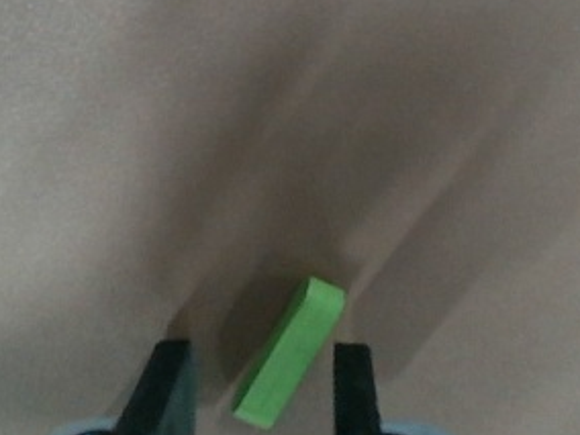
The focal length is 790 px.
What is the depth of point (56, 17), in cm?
14.1
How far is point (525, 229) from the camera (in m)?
0.160
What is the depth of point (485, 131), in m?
0.154
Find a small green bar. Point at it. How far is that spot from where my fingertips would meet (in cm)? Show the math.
Where the fingertips would meet: pixel (267, 388), depth: about 16.4 cm
Small green bar: pixel (317, 307), depth: about 15.4 cm
Ahead = object depth - fingertip depth = 15.4 - 16.4 = -1.0 cm
Right of the fingertips: about 1.0 cm
Down from the fingertips: about -2.0 cm
Straight-line distance = sqrt(ahead^2 + right^2 + down^2) = sqrt((-1.0)^2 + 1.0^2 + (-2.0)^2) = 2.4 cm
